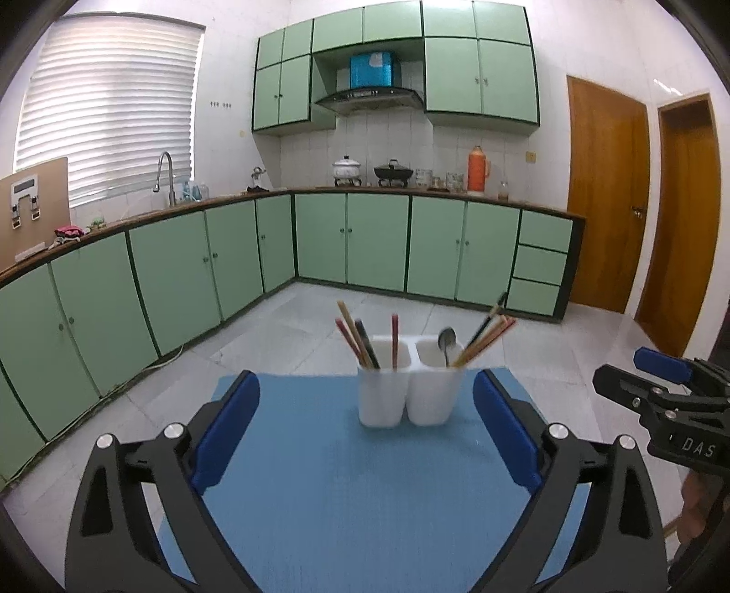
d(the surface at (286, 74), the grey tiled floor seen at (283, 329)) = 2073 millimeters
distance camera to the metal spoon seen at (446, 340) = 391 millimeters
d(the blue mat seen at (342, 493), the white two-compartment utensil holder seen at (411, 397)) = 163 millimeters
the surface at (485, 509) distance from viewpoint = 250 millimeters
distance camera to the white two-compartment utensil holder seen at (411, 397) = 375 millimeters
